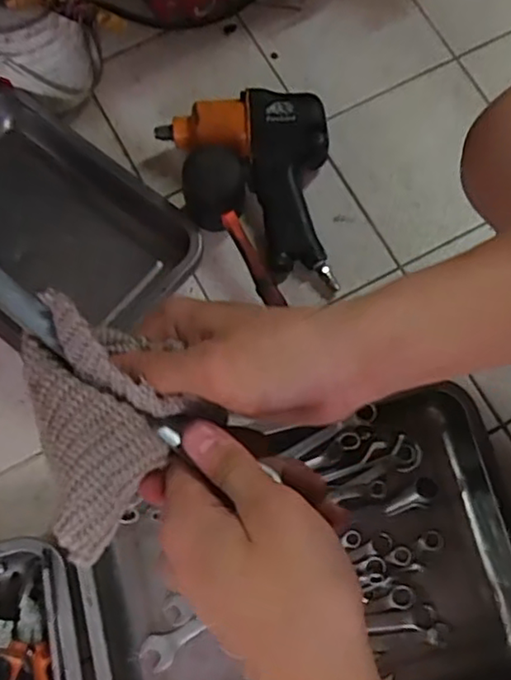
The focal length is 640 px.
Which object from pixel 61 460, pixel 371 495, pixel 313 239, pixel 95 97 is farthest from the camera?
pixel 95 97

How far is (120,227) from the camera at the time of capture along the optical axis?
2.288 ft

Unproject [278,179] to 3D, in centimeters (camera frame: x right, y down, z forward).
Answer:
(2.6, -17.2, 70.2)

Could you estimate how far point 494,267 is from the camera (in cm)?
29.0

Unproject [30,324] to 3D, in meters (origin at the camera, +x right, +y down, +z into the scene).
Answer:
(-0.100, -0.007, 0.292)

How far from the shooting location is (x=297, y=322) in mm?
277

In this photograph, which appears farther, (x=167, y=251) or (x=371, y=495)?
(x=167, y=251)

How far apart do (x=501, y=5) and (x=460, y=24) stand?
60 mm

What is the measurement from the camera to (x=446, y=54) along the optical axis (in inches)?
30.75

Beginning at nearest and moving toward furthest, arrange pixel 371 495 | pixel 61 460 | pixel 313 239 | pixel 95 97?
pixel 61 460 < pixel 371 495 < pixel 313 239 < pixel 95 97

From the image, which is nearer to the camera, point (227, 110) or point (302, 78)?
point (227, 110)

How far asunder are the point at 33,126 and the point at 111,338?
520 mm

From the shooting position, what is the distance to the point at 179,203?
69.8 cm

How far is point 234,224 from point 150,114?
202 mm

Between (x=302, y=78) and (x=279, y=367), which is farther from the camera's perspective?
(x=302, y=78)

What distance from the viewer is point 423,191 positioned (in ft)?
2.41

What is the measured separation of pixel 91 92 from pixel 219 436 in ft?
2.01

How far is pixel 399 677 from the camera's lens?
0.56 meters

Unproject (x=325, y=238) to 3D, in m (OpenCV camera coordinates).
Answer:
(0.078, -0.111, 0.711)

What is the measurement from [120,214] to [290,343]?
47.7 cm

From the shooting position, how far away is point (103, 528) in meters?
0.25

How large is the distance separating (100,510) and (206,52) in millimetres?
679

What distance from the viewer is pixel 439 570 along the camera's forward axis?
590 mm
